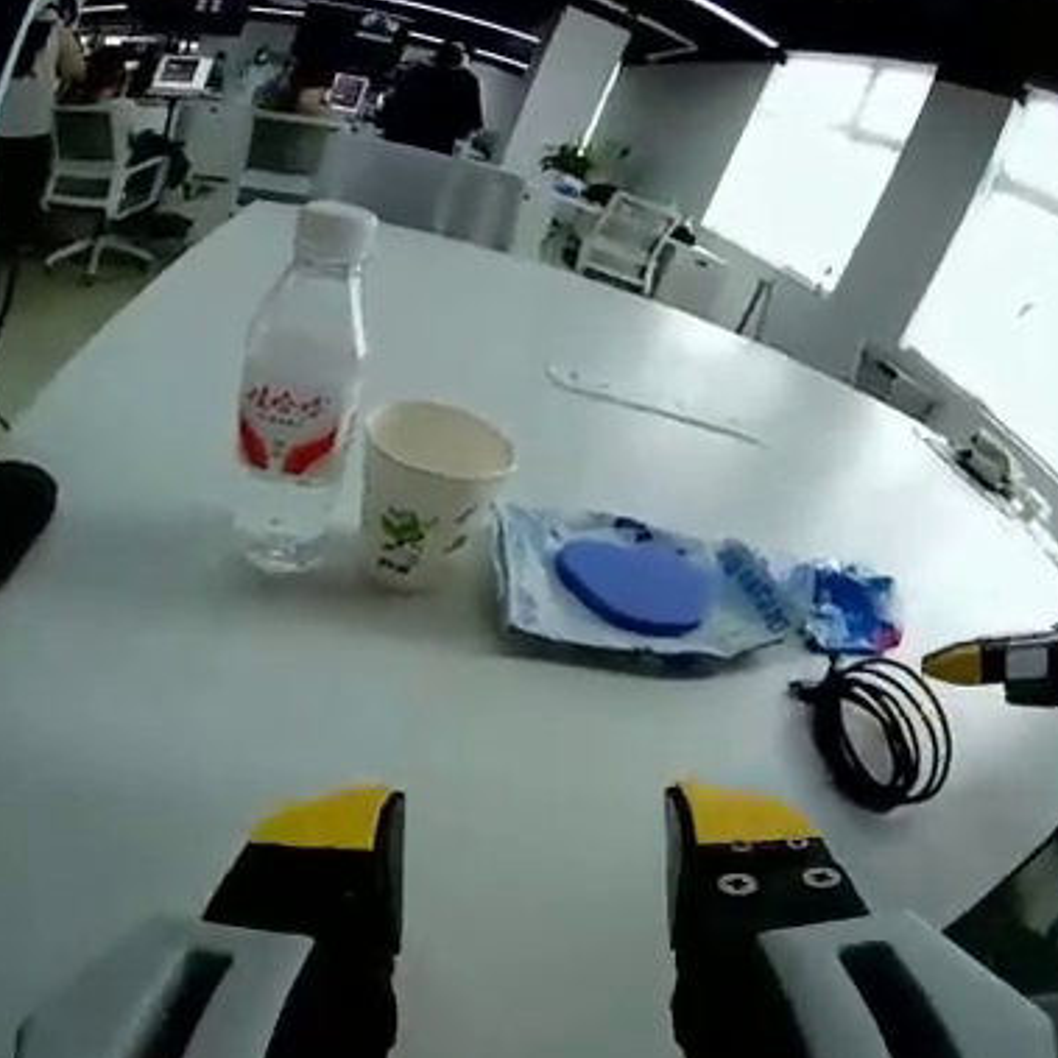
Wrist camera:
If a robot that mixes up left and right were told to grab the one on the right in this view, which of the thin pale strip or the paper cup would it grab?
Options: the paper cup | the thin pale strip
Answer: the paper cup
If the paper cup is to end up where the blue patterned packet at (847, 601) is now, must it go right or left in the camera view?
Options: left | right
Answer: right
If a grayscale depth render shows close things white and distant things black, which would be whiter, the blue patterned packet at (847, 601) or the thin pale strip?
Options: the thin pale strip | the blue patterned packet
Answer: the blue patterned packet
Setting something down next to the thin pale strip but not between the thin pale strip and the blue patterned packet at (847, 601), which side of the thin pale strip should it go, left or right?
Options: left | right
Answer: left
